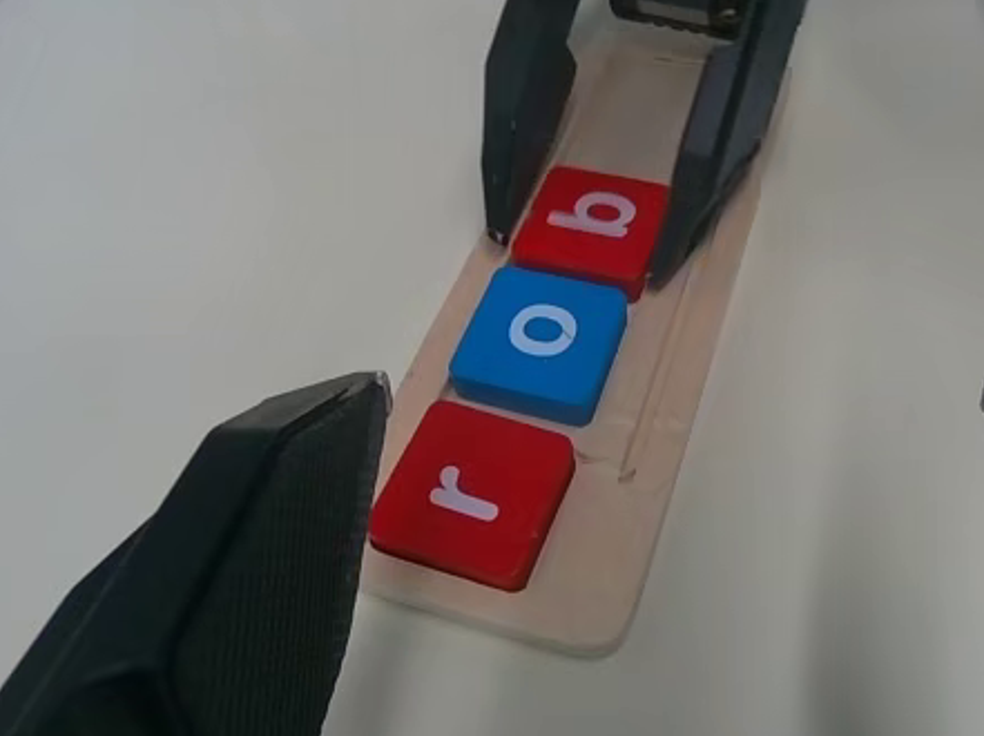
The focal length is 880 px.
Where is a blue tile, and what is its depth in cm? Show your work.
Location: (541, 340)
Edges: (470, 325), (610, 362)
Apparent size = √((610 - 470)² + (362 - 325)²) = 145 px
True size ≈ 3.2 cm
Depth = focal length × true size / apparent size = 880 × 3.2 / 145 = 19.4 cm
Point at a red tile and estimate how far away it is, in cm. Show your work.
Location: (471, 496)
Edges: (395, 469), (553, 519)
Apparent size = √((553 - 395)² + (519 - 469)²) = 166 px
True size ≈ 3.3 cm
Depth = focal length × true size / apparent size = 880 × 3.3 / 166 = 17.5 cm
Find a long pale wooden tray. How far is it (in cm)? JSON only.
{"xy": [630, 103], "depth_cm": 23.7}
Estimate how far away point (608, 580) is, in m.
0.17
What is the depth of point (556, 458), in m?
0.17
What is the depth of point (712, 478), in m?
0.18
